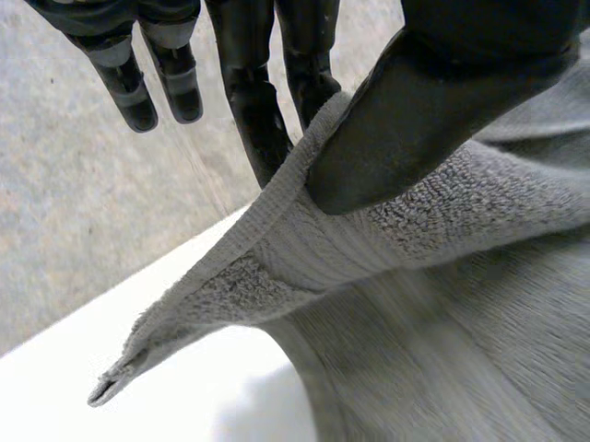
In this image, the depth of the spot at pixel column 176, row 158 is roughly 0.64m.
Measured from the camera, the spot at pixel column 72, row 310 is 0.57m away.
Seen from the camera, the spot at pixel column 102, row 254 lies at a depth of 0.59m.
